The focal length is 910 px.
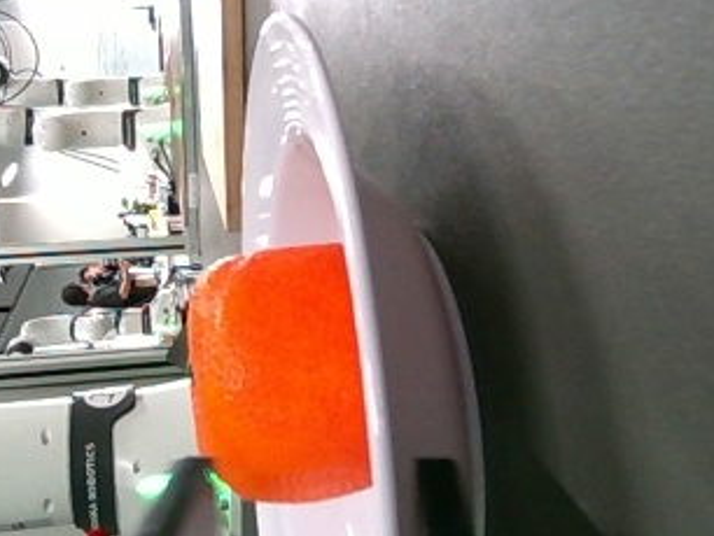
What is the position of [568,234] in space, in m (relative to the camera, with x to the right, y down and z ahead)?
(0.036, -0.006, 0.153)

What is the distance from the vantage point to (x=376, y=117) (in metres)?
0.270

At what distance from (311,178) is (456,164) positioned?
6.9 centimetres

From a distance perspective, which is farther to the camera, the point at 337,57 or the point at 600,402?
the point at 337,57

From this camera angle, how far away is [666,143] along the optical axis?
0.401 feet

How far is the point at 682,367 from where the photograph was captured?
12.2 cm

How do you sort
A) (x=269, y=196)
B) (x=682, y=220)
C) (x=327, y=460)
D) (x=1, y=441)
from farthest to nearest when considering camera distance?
1. (x=1, y=441)
2. (x=269, y=196)
3. (x=327, y=460)
4. (x=682, y=220)

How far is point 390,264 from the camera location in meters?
0.174

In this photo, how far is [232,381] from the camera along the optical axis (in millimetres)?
201

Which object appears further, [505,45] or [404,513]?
[505,45]

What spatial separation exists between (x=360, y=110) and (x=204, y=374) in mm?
117

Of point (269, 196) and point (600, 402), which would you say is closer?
point (600, 402)

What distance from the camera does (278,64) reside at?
228 millimetres

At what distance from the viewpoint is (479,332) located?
19.8cm

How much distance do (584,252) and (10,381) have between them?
1.394 metres

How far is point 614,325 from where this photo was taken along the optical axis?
140 mm

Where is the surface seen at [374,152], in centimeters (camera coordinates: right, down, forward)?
(0.5, -3.6, 27.6)

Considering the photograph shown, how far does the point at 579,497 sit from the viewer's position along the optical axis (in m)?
0.155

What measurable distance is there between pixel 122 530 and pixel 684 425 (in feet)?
2.380

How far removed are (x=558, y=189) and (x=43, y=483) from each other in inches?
27.29

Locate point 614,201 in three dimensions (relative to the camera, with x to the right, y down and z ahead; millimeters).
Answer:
(39, -10, 137)

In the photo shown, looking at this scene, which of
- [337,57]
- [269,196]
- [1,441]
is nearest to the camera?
[269,196]
